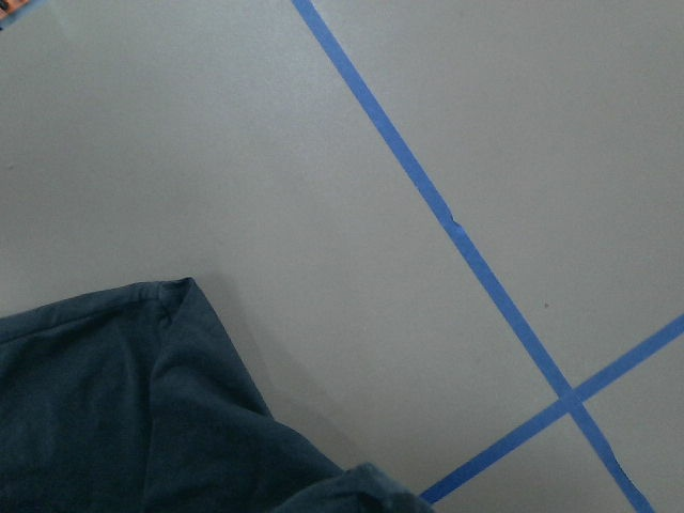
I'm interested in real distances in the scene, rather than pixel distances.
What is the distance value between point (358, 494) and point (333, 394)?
0.128 metres

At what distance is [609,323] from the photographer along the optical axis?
30.9cm

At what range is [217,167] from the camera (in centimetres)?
31.9

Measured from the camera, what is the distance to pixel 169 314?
0.305 metres

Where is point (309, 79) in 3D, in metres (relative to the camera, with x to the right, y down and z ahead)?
(-0.022, -0.114, 0.321)

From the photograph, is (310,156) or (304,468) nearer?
(304,468)

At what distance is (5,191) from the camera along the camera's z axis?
319 mm

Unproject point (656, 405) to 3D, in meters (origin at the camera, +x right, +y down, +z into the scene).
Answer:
(0.195, 0.094, 0.306)

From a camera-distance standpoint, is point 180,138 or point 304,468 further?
point 180,138

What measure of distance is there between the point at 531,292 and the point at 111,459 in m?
0.281

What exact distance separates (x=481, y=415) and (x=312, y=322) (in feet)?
0.395

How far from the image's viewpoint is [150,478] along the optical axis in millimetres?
301

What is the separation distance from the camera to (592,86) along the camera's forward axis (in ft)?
1.037

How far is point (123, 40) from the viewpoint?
0.323 m

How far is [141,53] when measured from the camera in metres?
0.322

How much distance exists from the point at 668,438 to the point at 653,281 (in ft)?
0.321

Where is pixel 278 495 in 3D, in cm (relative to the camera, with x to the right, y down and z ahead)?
(-3.8, 14.2, 29.1)

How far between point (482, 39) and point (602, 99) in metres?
0.086

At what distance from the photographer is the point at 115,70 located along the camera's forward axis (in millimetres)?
322

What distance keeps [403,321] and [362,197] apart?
8.3cm
